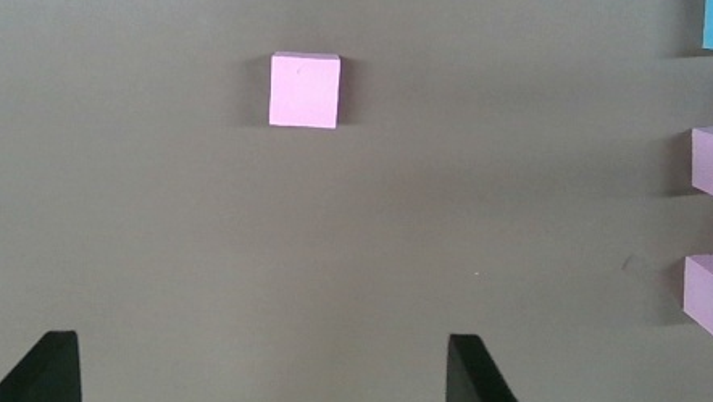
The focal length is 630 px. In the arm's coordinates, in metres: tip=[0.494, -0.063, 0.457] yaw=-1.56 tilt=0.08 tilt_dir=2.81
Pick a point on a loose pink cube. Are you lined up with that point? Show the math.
Loose pink cube: pixel (305, 92)
Going straight down, the gripper lands at: (303, 122)
Gap right in the picture ≈ 0.004 m
Gap up in the picture ≈ 0.035 m
Picture right, in the arm's axes = (cos(yaw), sin(yaw)) = (cos(-1.56), sin(-1.56)) = (0.011, -1.000)
Picture up, in the arm's axes = (-sin(yaw), cos(yaw)) = (1.000, 0.011)
Move = gap right * picture right + gap up * picture up = 0.004 * (0.011, -1.000) + 0.035 * (1.000, 0.011) = (0.035, -0.004) m
New position = tip + move = (0.494, -0.063) + (0.035, -0.004) = (0.529, -0.067) m
Length of the move = sqrt(0.035^2 + (-0.004)^2) = 0.035 m
Lined up (within 0.02 m)? 0.035 >= 0.02, so no
